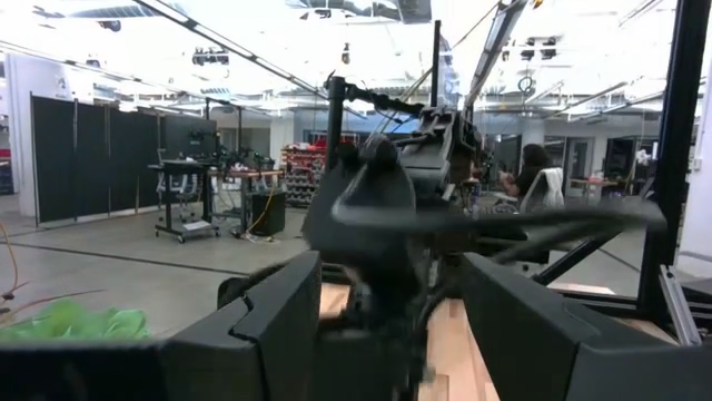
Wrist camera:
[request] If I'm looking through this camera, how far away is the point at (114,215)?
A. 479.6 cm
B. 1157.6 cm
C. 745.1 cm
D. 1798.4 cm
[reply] A.
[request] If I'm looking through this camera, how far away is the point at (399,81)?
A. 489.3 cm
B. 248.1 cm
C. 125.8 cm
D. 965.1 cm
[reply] A.
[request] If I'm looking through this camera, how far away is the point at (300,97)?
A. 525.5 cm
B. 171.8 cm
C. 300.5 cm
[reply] A.
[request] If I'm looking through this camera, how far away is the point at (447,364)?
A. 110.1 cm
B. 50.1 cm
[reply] B.
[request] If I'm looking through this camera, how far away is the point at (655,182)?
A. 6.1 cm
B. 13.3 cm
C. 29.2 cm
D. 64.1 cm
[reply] D.
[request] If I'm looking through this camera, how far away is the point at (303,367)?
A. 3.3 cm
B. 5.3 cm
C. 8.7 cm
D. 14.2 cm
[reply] C.
